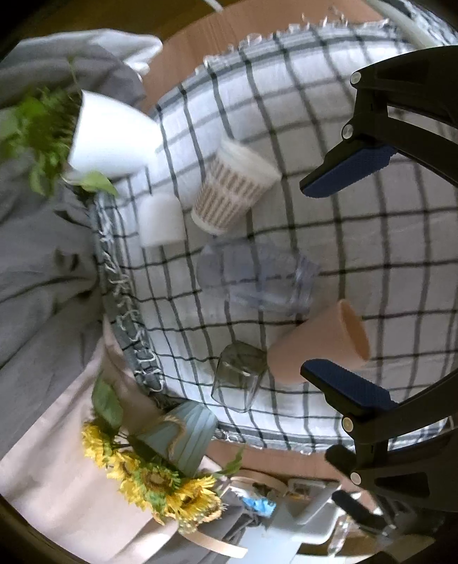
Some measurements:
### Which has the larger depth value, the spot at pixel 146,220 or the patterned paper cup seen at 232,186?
That's the spot at pixel 146,220.

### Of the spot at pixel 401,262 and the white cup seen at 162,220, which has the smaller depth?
Looks like the spot at pixel 401,262.

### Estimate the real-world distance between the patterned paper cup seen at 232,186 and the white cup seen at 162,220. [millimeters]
About 111 mm apart.

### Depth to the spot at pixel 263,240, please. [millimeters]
258 mm from the camera.

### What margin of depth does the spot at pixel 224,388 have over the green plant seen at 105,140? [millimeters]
The gap is 90 mm.

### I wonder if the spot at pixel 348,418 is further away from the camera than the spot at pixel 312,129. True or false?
False

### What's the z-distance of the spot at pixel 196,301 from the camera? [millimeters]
I'd estimate 331 mm.

